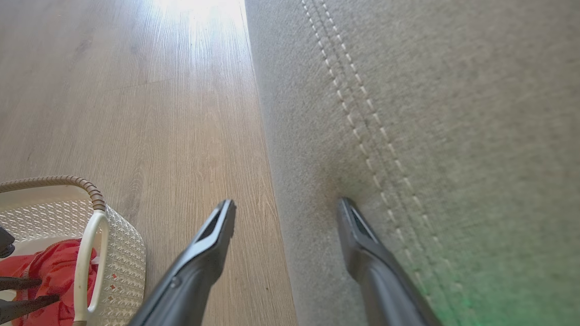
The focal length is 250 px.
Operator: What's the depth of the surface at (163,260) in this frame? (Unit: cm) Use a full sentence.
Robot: The camera sees the surface at (163,260) at a depth of 38.7 cm.
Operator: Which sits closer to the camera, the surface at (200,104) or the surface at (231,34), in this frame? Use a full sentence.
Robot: Out of the surface at (200,104) and the surface at (231,34), closest to the camera is the surface at (200,104).
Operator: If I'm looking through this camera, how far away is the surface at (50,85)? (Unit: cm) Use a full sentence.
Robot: From where the picture was taken, the surface at (50,85) is about 59.8 cm away.
